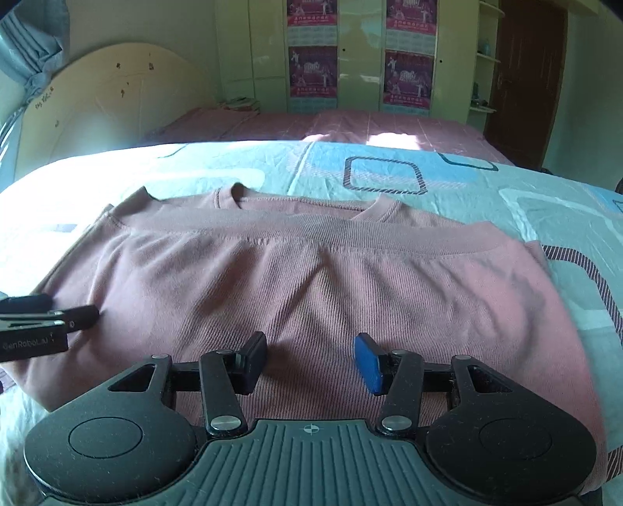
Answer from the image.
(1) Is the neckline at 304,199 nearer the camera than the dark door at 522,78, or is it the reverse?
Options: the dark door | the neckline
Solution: the neckline
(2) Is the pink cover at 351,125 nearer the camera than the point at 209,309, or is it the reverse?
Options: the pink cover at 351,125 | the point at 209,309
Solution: the point at 209,309
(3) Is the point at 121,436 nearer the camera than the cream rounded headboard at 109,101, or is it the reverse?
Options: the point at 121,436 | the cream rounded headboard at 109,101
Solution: the point at 121,436
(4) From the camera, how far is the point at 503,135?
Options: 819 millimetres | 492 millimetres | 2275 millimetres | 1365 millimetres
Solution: 2275 millimetres
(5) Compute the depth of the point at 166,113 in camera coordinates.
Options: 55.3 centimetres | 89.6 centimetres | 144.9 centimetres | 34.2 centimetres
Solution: 144.9 centimetres
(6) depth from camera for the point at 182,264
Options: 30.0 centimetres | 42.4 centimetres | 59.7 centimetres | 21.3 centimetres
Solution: 21.3 centimetres
